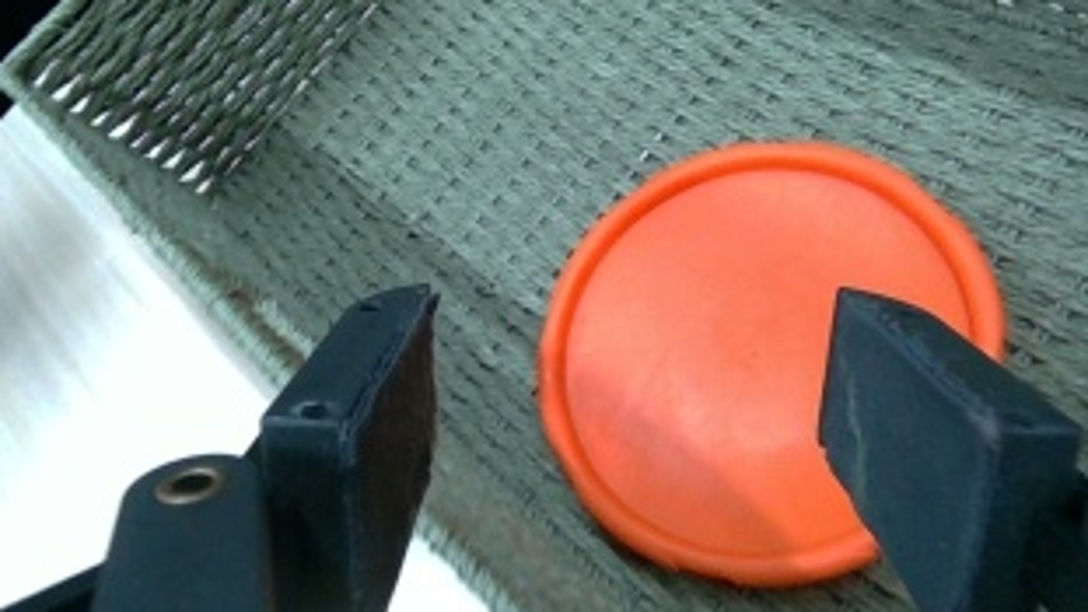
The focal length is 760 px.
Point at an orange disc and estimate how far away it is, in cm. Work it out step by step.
Pixel: (767, 351)
Endpoints: (634, 547), (881, 161)
Size in pixels = √((881 - 634)² + (547 - 161)²) = 458 px
Actual size ≈ 15.1 cm
Depth = focal length · actual size / size in pixels = 760 · 15.1 / 458 = 25.1 cm
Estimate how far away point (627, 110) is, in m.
0.327
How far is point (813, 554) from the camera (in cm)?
22.0
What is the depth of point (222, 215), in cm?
38.6
